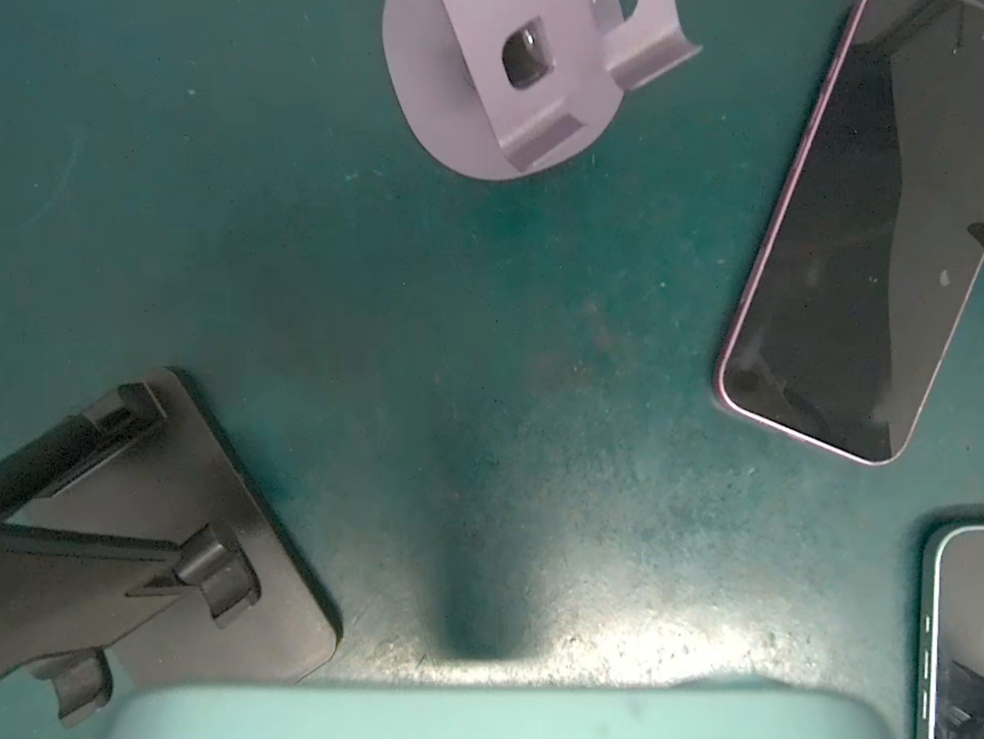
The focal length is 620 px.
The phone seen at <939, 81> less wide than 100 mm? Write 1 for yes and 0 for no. 1
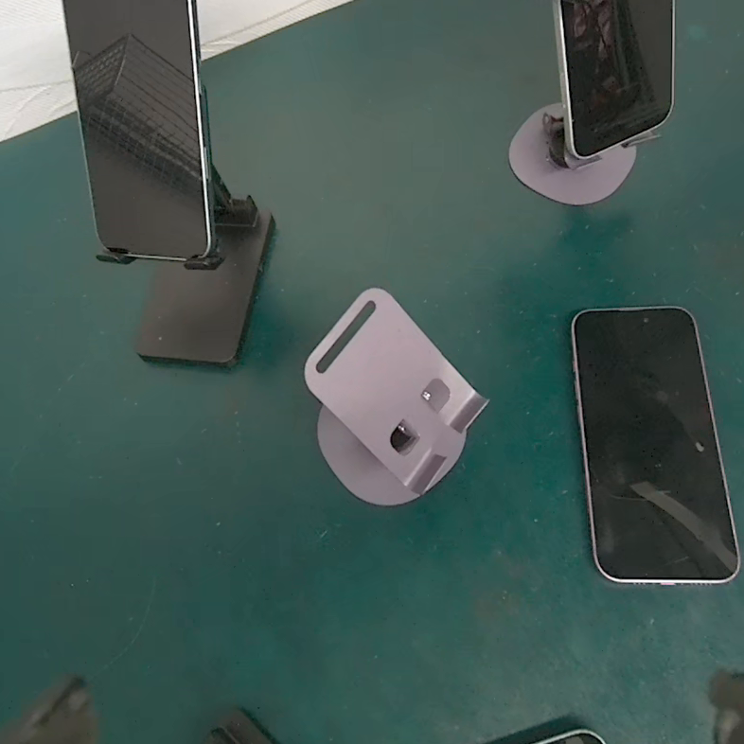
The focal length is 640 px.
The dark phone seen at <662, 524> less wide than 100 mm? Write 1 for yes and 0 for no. 1
